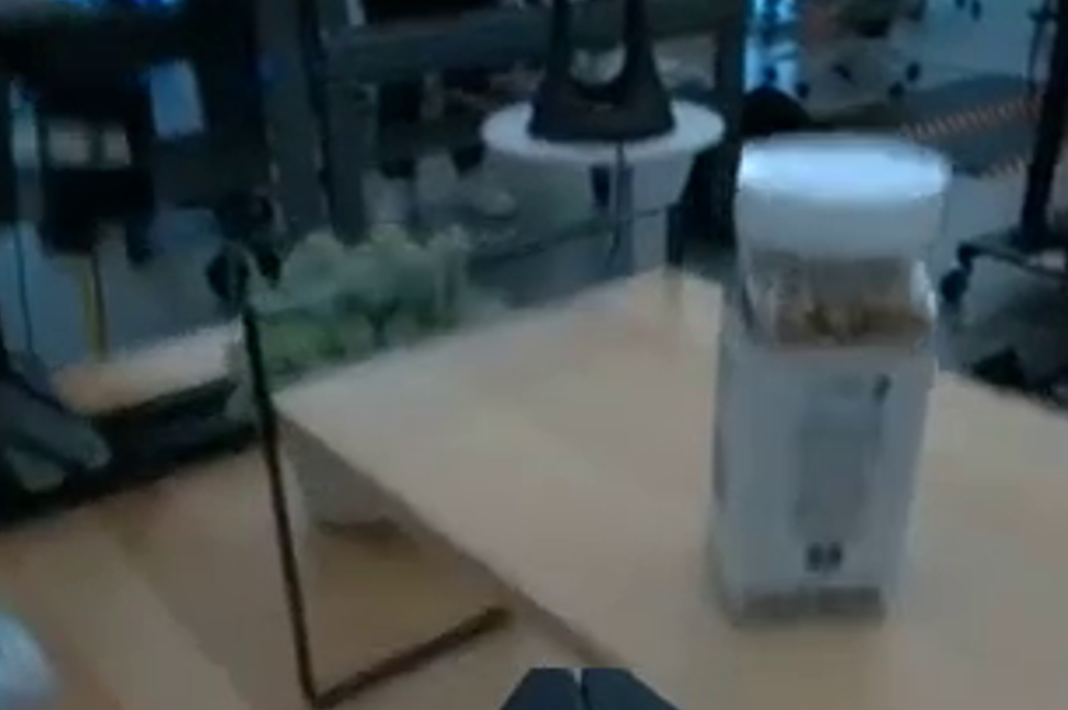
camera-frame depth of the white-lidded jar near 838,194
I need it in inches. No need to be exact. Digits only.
9
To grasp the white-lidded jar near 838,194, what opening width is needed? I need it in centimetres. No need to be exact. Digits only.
5
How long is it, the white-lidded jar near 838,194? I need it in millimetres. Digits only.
111
